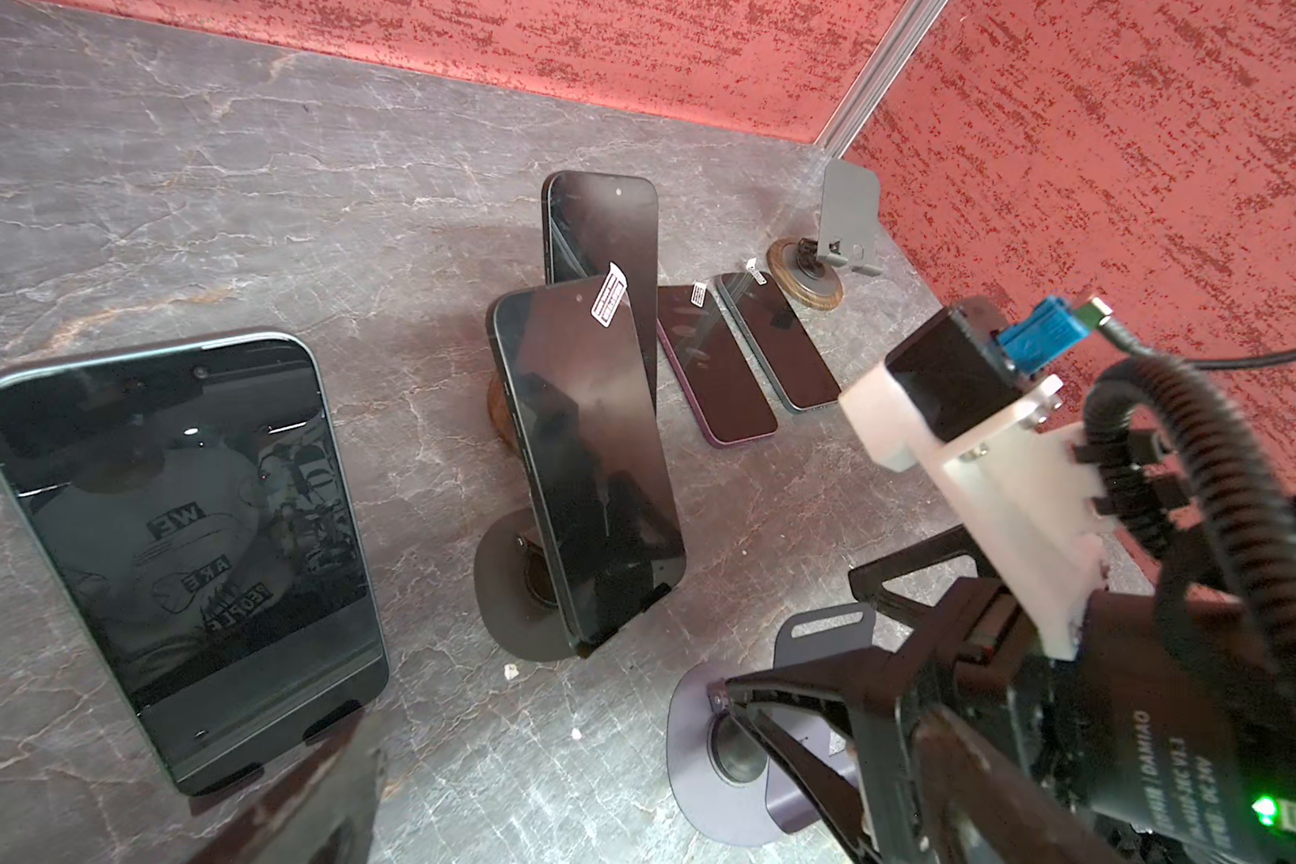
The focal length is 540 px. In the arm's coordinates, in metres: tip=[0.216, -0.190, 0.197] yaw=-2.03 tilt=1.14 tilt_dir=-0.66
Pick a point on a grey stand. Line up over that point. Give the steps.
Grey stand: pixel (515, 598)
Going straight down, the gripper lands at: (475, 813)
Error right in the image ≈ 0.004 m
Error up in the image ≈ 0.090 m
Image right, in the arm's axes = (cos(yaw), sin(yaw)) = (cos(-2.03), sin(-2.03)) = (-0.443, -0.896)
Image up, in the arm's axes = (-sin(yaw), cos(yaw)) = (0.896, -0.443)
Move = error right × image right + error up × image up = 0.004 × (-0.443, -0.896) + 0.090 × (0.896, -0.443) = (0.079, -0.043) m
New position = tip + move = (0.216, -0.190) + (0.079, -0.043) = (0.295, -0.233) m
Distance to move = √(0.079² + (-0.043)²) = 0.090 m
Lined up already (within 0.02 m)? 0.090 ≥ 0.02, so no
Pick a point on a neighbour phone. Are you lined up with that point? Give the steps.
Neighbour phone: pixel (711, 367)
Going straight down, the gripper lands at: (475, 813)
Error right in the image ≈ 0.134 m
Error up in the image ≈ 0.285 m
Image right, in the arm's axes = (cos(yaw), sin(yaw)) = (cos(-2.03), sin(-2.03)) = (-0.443, -0.896)
Image up, in the arm's axes = (-sin(yaw), cos(yaw)) = (0.896, -0.443)
Move = error right × image right + error up × image up = 0.134 × (-0.443, -0.896) + 0.285 × (0.896, -0.443) = (0.196, -0.246) m
New position = tip + move = (0.216, -0.190) + (0.196, -0.246) = (0.412, -0.436) m
Distance to move = √(0.196² + (-0.246)²) = 0.315 m
Lined up (within 0.02 m)? 0.315 ≥ 0.02, so no
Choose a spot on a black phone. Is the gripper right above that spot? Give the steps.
Black phone: pixel (161, 455)
Going straight down, the gripper lands at: (475, 813)
Error right in the image ≈ -0.116 m
Error up in the image ≈ 0.069 m
Image right, in the arm's axes = (cos(yaw), sin(yaw)) = (cos(-2.03), sin(-2.03)) = (-0.443, -0.896)
Image up, in the arm's axes = (-sin(yaw), cos(yaw)) = (0.896, -0.443)
Move = error right × image right + error up × image up = -0.116 × (-0.443, -0.896) + 0.069 × (0.896, -0.443) = (0.113, 0.073) m
New position = tip + move = (0.216, -0.190) + (0.113, 0.073) = (0.329, -0.117) m
Distance to move = √(0.113² + 0.073²) = 0.135 m
Lined up (within 0.02 m)? 0.135 ≥ 0.02, so no
